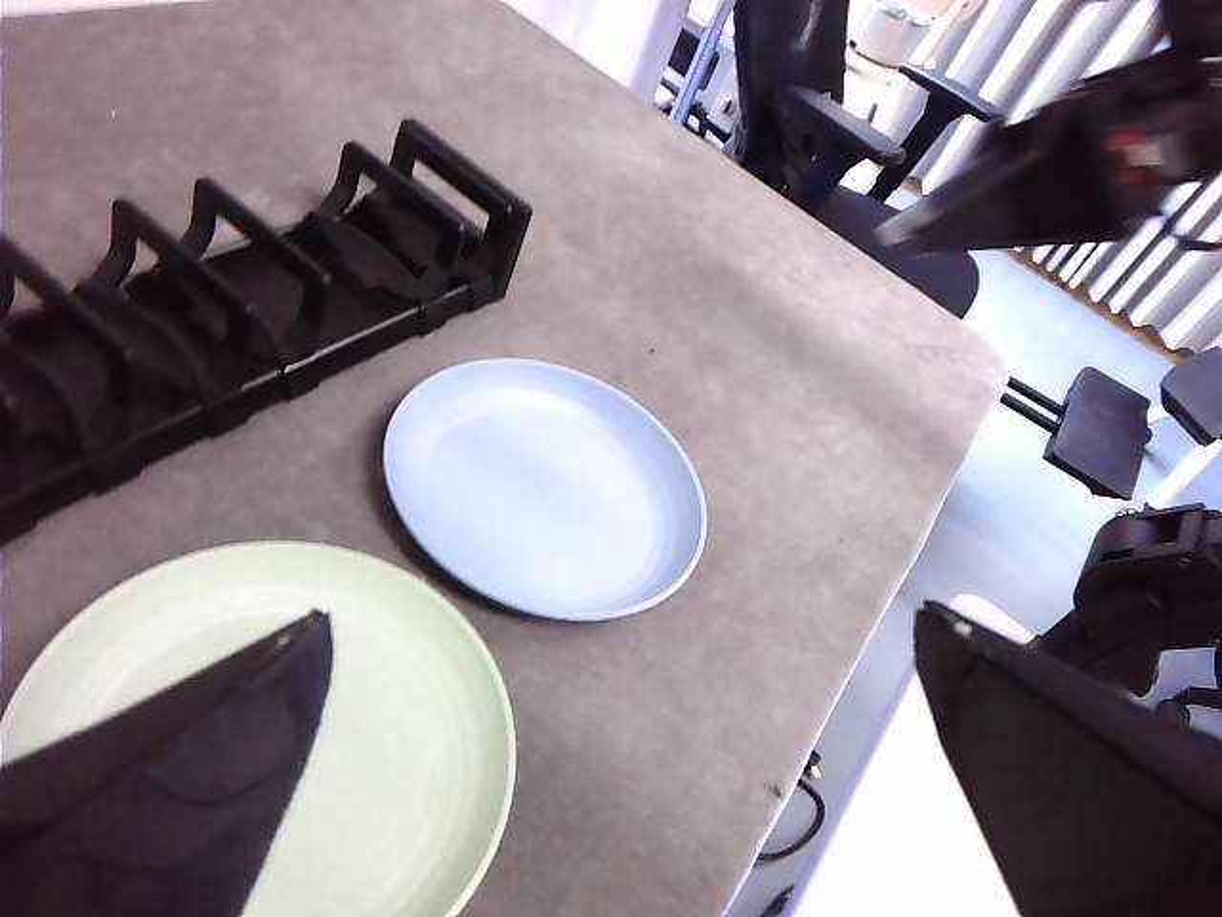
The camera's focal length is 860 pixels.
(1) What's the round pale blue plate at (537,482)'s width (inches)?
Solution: Probably around 7.9 in.
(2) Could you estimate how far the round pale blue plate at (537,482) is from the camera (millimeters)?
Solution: It's roughly 538 mm from the lens.
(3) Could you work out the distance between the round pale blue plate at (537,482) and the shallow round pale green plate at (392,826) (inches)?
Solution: The distance is about 8.9 in.
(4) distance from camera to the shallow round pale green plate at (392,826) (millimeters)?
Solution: About 366 mm.
